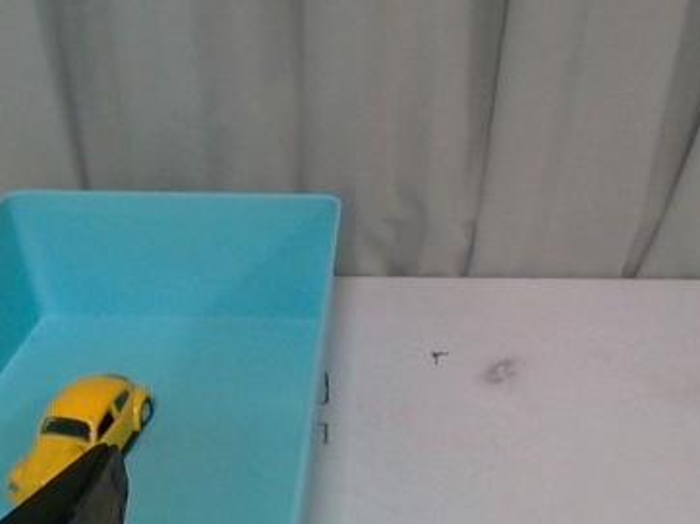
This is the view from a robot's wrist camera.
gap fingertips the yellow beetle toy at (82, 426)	0.34 m.
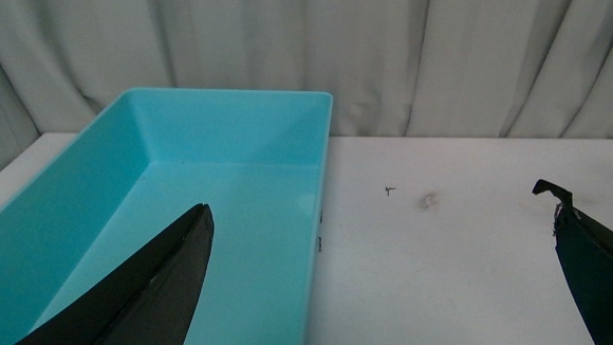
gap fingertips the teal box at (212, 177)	0.44 m.
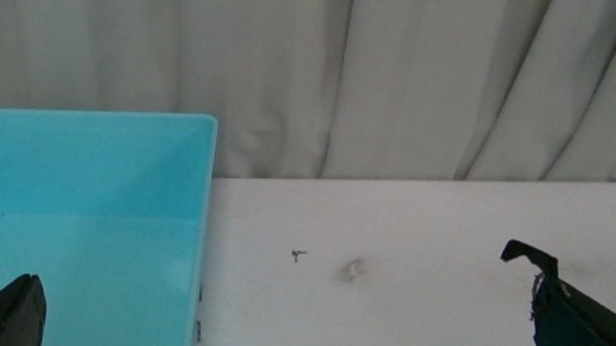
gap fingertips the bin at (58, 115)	0.41 m.
